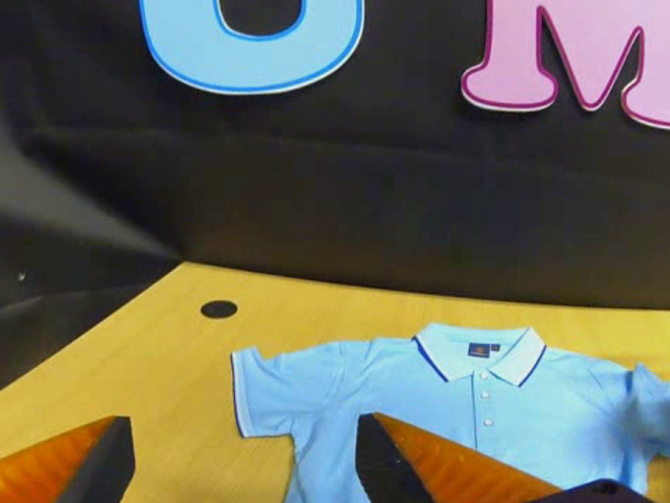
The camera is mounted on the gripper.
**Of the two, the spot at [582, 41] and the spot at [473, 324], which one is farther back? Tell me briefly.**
The more distant is the spot at [473, 324].

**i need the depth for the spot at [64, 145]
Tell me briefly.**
Close to 23.1 inches.

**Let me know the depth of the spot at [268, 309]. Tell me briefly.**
Depth: 25.0 inches.

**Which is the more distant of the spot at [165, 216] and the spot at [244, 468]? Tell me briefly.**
That would be the spot at [165, 216].

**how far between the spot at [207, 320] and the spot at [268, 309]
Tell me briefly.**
Close to 3.5 inches.

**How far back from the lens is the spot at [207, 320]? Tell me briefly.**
It's 23.3 inches away.

